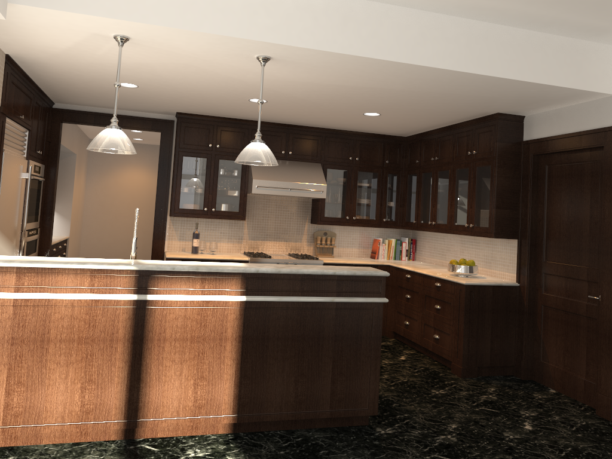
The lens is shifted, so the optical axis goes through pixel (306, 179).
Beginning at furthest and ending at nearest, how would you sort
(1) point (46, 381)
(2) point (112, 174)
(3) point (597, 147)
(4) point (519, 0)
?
(2) point (112, 174) → (3) point (597, 147) → (4) point (519, 0) → (1) point (46, 381)

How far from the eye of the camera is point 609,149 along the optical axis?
433 centimetres

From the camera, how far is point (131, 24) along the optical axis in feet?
10.9

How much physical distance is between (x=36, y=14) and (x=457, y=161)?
4.39m

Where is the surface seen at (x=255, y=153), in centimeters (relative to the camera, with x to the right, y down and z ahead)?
(-35, -18, 369)

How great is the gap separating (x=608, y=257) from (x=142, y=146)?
7.97m

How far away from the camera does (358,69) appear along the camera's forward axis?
403cm

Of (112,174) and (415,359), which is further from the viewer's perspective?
(112,174)

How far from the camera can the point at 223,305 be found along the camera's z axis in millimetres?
3422

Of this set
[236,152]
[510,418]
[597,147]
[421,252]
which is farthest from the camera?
[421,252]

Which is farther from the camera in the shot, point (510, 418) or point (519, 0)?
point (510, 418)

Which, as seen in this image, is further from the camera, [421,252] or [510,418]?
[421,252]

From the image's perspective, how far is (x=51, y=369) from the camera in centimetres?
313

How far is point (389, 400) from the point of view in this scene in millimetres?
4290

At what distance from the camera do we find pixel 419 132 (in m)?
6.80

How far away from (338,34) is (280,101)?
1.81 m

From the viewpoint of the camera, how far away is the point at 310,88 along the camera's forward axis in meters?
4.72

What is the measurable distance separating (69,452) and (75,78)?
10.5ft

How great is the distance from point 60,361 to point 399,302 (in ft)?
13.7

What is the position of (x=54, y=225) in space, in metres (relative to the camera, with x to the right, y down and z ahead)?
(-3.80, 0.70, 7.99)

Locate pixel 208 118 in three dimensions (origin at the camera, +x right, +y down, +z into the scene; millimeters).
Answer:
(-1193, -745, 6442)

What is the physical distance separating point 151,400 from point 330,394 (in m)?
1.18

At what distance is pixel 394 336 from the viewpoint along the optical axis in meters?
6.49
